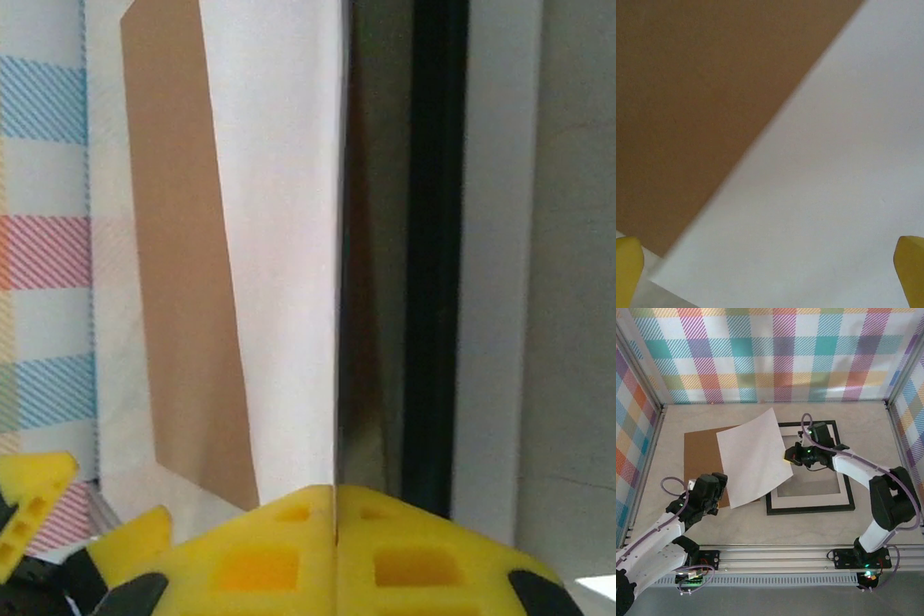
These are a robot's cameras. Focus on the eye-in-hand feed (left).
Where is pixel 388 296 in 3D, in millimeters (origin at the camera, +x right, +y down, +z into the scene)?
(34, -5, 224)

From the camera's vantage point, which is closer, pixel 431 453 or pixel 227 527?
pixel 227 527

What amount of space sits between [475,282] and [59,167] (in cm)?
59.5

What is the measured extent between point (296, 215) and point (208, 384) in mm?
166

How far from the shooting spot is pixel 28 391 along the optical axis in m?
0.67

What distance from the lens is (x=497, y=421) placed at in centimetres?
20.6

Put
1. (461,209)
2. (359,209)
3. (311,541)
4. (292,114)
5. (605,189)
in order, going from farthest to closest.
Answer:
(292,114) > (359,209) > (461,209) > (605,189) > (311,541)

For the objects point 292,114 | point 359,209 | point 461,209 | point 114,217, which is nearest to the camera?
point 461,209

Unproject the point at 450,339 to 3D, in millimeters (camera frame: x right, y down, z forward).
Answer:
(54, 12, 203)

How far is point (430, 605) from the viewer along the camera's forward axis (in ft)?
0.19

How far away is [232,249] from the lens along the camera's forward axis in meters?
0.36

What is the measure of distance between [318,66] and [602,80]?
5.72 inches

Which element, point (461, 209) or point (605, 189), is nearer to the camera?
point (605, 189)

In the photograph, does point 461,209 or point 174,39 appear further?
point 174,39

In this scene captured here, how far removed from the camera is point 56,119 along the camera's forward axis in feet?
2.12

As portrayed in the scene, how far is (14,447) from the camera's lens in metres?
0.67

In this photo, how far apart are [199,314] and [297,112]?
0.581 feet

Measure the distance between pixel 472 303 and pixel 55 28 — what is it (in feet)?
2.10

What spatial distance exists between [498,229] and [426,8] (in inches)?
3.48

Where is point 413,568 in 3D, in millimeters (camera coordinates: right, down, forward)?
(14, 35, 71)

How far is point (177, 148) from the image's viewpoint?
41.7cm

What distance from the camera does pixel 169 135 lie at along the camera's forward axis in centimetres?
42.9

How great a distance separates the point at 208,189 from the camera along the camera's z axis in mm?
381
